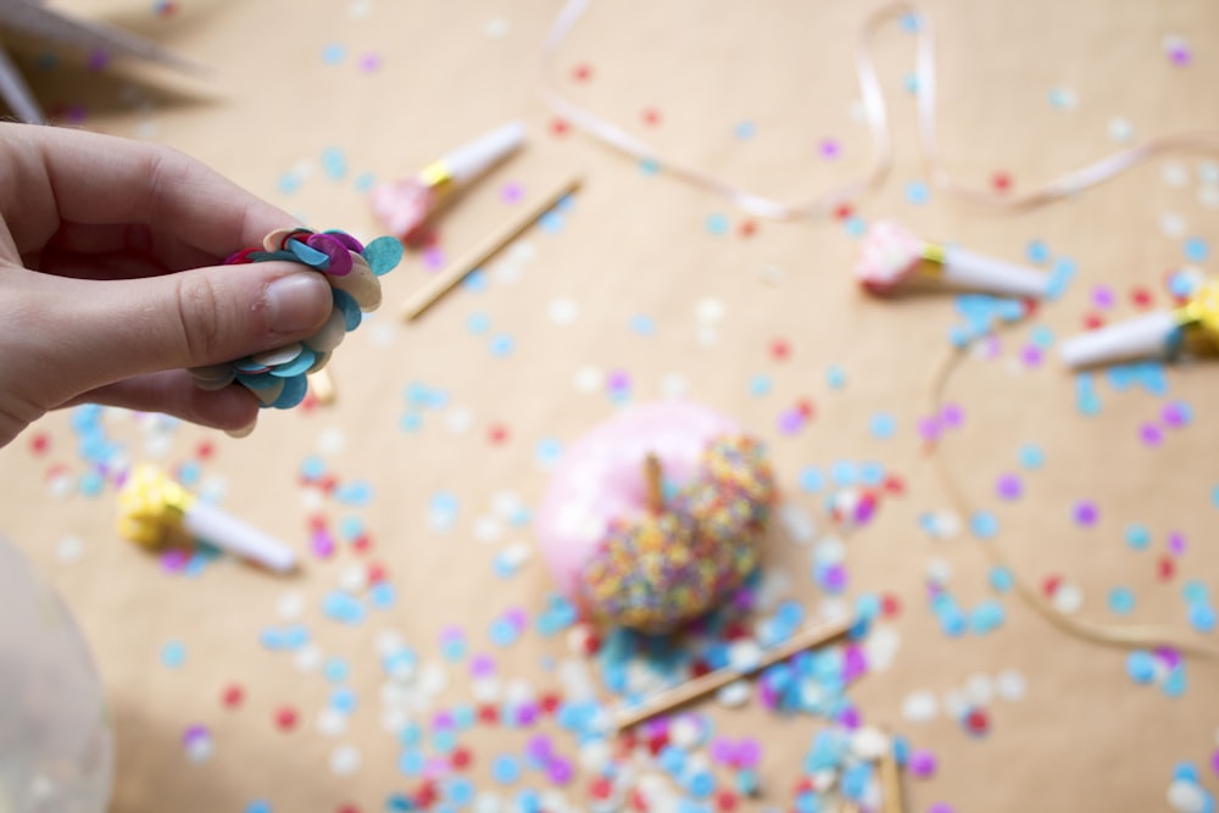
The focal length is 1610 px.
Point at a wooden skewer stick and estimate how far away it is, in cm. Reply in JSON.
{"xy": [729, 674], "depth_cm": 57.2}
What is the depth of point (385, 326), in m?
0.642
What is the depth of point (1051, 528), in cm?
59.4
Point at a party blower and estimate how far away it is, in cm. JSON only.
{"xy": [938, 265], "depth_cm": 62.1}
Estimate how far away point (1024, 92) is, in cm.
68.0
